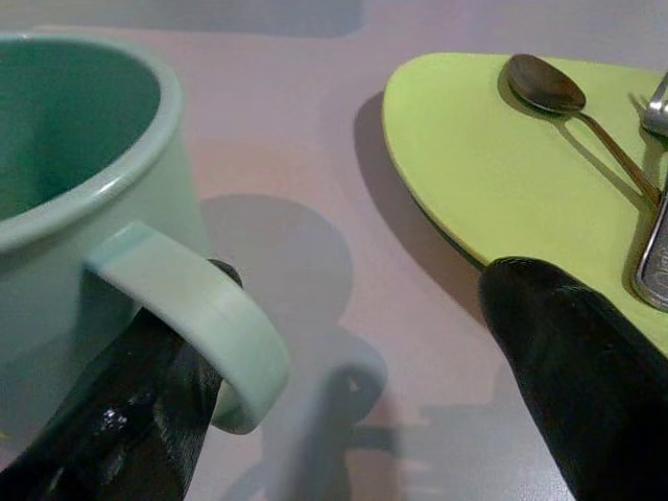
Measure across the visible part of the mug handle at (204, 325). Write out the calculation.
Actual size ~ 4.2 cm
Endpoints: (125, 228), (270, 407)
Size in the image = sqrt((270 - 125)**2 + (407 - 228)**2) = 230 px
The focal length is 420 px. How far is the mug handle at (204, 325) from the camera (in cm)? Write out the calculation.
Distance = focal length * actual size / size in the image = 420 * 4.2 / 230 = 7.7 cm
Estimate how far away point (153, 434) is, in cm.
6.0
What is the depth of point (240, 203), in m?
0.20
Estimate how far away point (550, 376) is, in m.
0.07
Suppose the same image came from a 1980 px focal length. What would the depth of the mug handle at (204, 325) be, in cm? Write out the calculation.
Distance = focal length * actual size / size in the image = 1980 * 4.2 / 230 = 36.2 cm
